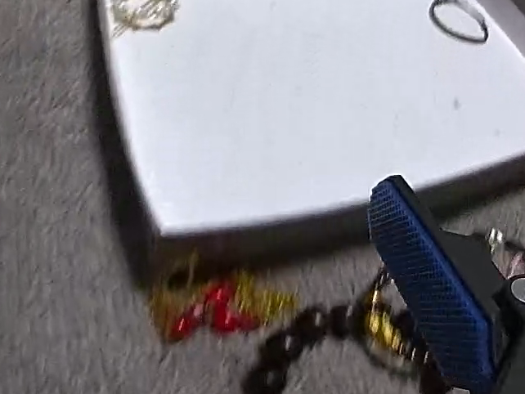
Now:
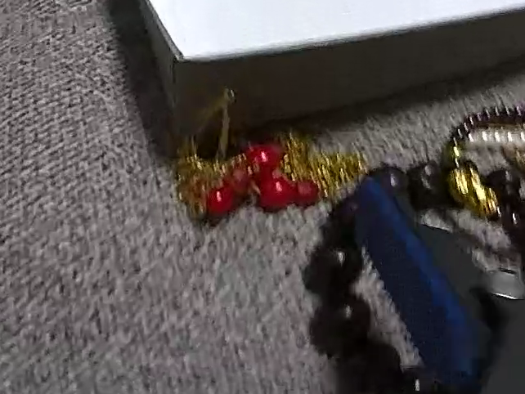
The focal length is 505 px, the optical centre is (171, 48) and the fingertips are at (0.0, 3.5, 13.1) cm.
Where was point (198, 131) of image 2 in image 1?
[170, 272]
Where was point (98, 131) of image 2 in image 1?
[89, 261]
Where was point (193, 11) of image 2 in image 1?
[173, 166]
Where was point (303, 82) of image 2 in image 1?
[256, 243]
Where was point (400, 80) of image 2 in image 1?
[340, 230]
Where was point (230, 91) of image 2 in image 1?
[197, 252]
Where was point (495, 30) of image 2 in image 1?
[431, 192]
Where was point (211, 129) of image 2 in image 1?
[180, 271]
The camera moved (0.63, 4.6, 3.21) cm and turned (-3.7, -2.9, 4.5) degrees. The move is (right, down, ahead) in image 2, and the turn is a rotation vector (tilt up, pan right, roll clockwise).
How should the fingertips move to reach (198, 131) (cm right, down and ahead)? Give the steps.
In image 1: (170, 272)
Lens distortion: too large to triangulate
Estimated depth ≈ 14.7 cm
Right of the camera = (x - centre x) · depth / focal length = (198 - 171) · 14.7 / 505 = 0.8 cm
Down from the camera = (y - centre y) · depth / focal length = (131 - 48) · 14.7 / 505 = 2.4 cm
Offset = (right, down, depth) - fingertips = (0.8, 2.4, 14.7) - (0.0, 3.5, 13.1) = (0.8, -1.1, 1.6) cm
Would the fingertips close on that exact spot? no
